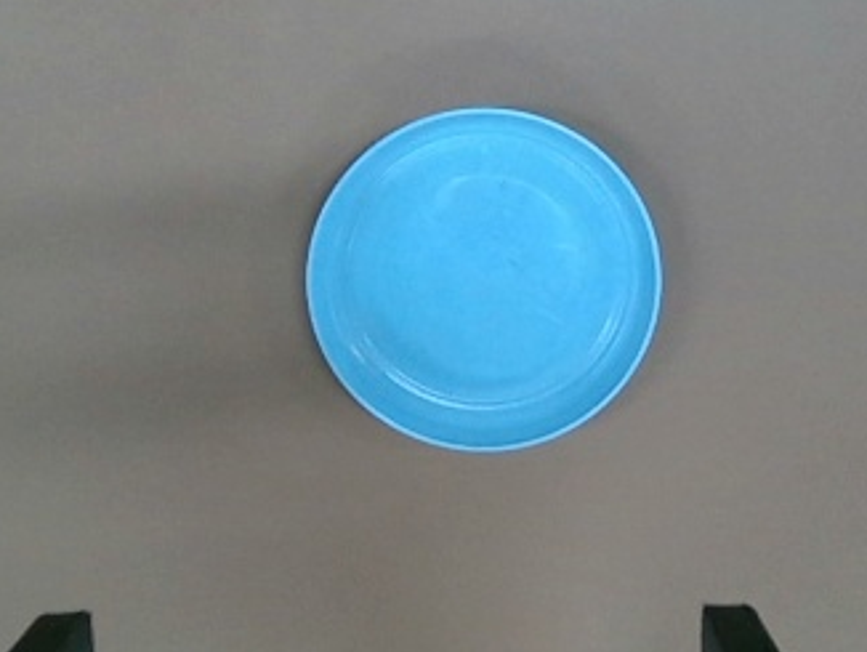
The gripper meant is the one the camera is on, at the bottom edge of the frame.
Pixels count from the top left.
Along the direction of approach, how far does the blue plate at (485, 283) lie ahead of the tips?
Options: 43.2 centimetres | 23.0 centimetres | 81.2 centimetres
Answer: 43.2 centimetres
